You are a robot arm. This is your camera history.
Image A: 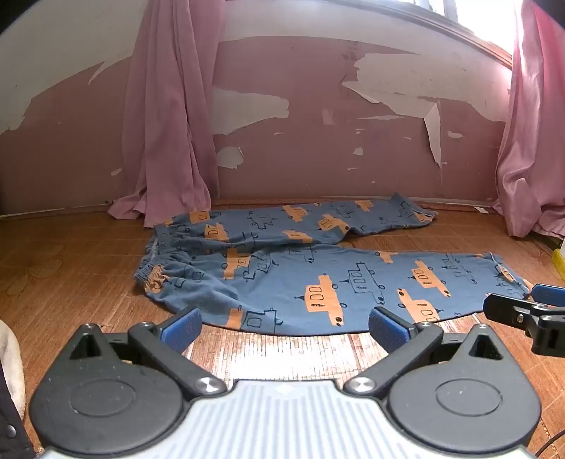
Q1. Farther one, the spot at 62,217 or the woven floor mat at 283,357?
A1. The spot at 62,217.

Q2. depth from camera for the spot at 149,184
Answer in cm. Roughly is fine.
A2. 55 centimetres.

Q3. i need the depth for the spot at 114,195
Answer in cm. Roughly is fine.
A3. 65 centimetres.

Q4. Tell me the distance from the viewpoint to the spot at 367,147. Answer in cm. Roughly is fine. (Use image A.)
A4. 65 centimetres.

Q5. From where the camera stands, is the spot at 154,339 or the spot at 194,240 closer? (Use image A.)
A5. The spot at 154,339.

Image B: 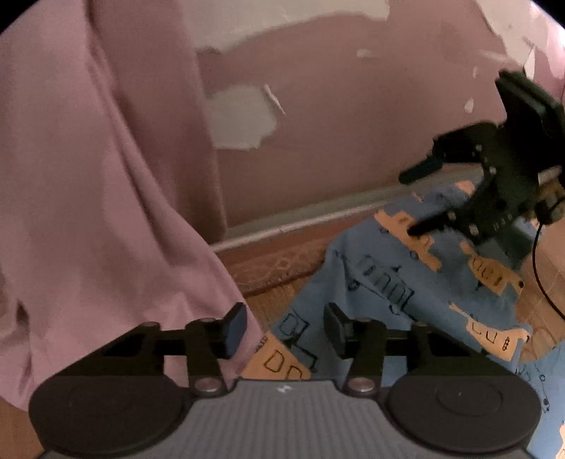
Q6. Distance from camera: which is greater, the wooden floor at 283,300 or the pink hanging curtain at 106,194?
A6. The wooden floor.

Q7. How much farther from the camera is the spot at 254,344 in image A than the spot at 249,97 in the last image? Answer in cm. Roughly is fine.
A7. 5 centimetres.

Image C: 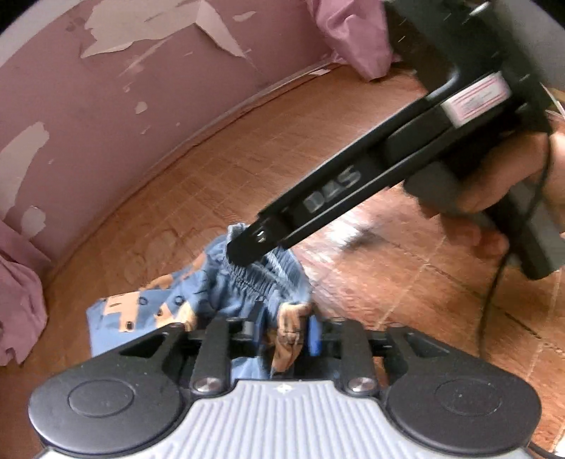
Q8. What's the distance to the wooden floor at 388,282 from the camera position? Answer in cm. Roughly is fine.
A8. 19 centimetres.

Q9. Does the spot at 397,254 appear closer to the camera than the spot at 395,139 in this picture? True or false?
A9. False.

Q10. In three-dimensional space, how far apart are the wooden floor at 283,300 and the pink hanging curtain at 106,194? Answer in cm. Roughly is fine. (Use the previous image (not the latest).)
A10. 12 centimetres.

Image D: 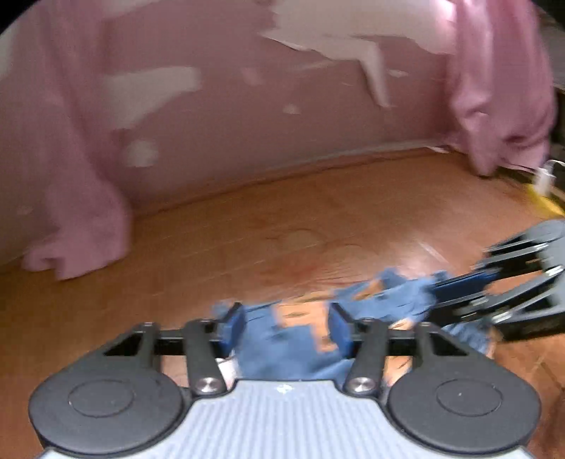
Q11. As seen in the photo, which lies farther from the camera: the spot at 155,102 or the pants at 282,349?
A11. The spot at 155,102.

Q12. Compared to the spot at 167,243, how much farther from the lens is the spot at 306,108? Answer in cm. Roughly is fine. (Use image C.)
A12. 14 centimetres.

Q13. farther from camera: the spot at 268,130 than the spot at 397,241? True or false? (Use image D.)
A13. True.

